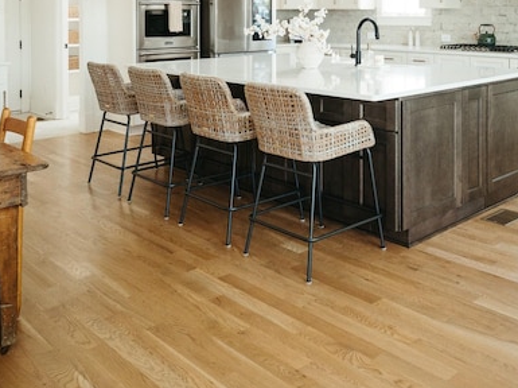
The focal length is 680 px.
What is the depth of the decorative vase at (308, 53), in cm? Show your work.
Endpoints: (309, 41), (309, 68)
True span ≈ 20.2 cm
Span in the image = 68 - 41 = 27 px
Depth = focal length × true span / span in the image = 680 × 20.2 / 27 = 508.7 cm
